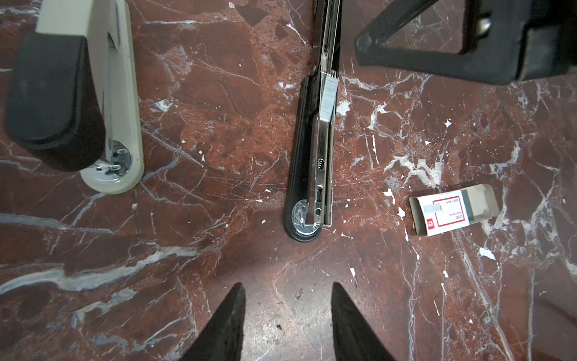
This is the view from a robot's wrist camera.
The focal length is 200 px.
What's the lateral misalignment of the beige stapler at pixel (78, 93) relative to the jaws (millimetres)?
102 mm left.
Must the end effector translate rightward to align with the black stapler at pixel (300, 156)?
Yes.
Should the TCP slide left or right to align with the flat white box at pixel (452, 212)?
Right.
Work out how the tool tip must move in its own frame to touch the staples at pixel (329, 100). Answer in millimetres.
40 mm right; 66 mm up; 128 mm forward.
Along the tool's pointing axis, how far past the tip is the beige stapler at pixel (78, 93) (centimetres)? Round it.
5 cm.
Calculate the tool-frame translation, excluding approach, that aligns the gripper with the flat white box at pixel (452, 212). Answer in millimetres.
188 mm right; 45 mm down.
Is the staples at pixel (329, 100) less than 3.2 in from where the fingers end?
No.
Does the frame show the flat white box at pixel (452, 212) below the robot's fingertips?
No.
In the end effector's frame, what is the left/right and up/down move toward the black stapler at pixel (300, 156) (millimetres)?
14 mm right; 21 mm up.
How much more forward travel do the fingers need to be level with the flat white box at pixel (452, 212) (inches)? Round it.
5 in.
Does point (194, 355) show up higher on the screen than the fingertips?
No.
